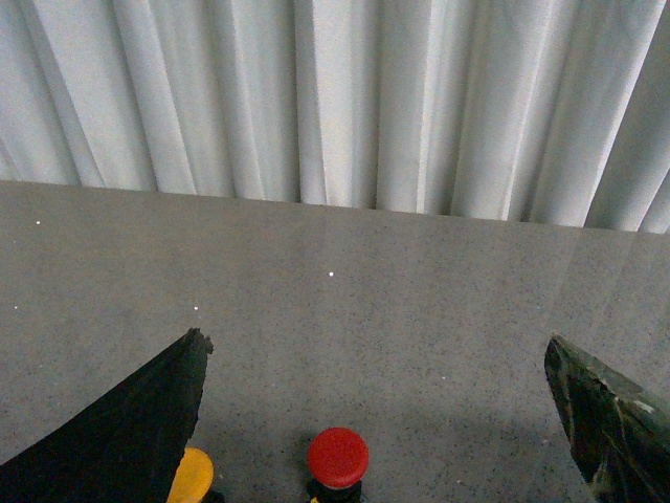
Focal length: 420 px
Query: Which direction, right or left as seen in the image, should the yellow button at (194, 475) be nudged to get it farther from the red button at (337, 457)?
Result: Left.
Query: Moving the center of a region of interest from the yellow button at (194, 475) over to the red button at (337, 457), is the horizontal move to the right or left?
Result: Right.
